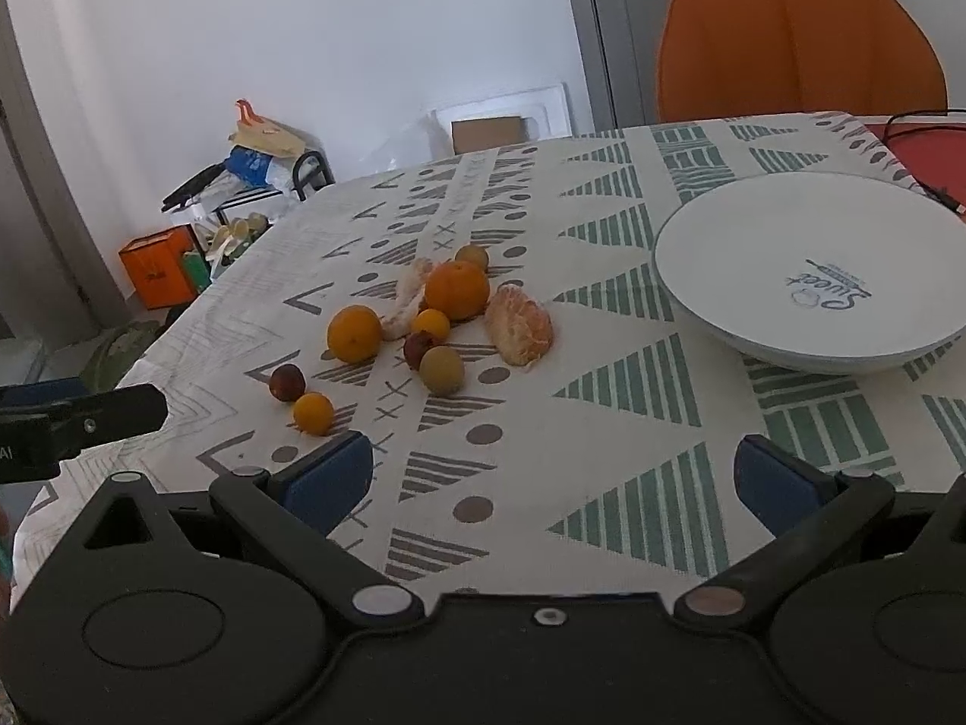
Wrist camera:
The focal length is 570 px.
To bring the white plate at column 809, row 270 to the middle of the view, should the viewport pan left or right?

right

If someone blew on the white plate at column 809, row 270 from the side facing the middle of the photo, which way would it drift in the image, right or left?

right

